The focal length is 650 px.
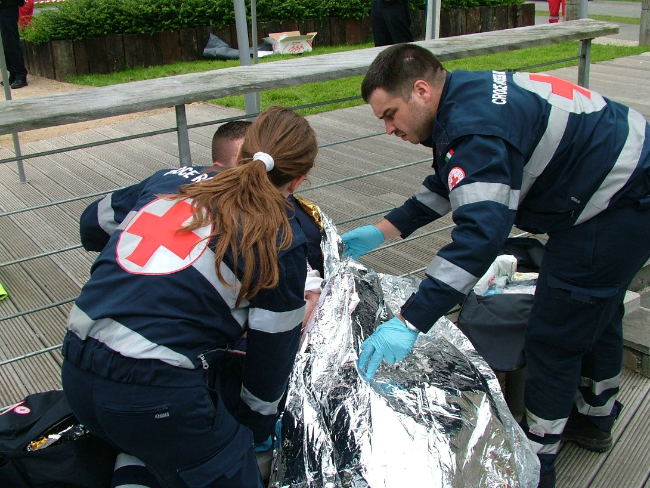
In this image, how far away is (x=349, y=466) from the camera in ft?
6.07

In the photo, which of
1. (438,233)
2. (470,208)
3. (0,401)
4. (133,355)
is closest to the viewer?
(133,355)

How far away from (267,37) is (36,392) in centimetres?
867

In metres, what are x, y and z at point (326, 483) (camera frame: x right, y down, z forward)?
(0.00, 0.67, 1.84)

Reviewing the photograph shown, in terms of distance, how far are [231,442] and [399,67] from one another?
3.94 feet

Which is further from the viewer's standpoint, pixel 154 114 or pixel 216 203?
pixel 154 114

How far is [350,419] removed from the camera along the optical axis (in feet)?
6.38

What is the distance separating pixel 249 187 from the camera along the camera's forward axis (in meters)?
1.69

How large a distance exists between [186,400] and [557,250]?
129cm

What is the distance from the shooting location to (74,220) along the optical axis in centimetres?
427

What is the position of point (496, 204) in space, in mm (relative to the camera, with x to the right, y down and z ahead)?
(480, -109, 1833)

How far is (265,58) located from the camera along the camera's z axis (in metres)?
9.52

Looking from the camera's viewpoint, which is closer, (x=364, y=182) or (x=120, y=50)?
(x=364, y=182)

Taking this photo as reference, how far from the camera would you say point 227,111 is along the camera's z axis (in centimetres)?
688

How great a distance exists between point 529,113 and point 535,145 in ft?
0.32

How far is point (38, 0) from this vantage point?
23.8 meters

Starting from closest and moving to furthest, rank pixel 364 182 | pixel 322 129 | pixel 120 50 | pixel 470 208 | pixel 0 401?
pixel 470 208, pixel 0 401, pixel 364 182, pixel 322 129, pixel 120 50

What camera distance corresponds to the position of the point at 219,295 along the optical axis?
5.33 feet

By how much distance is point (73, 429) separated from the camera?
6.27ft

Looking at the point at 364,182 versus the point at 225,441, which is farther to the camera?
the point at 364,182

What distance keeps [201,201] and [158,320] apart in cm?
32

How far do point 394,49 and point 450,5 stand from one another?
997 centimetres

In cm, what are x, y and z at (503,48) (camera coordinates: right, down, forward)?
(83, -91, 305)
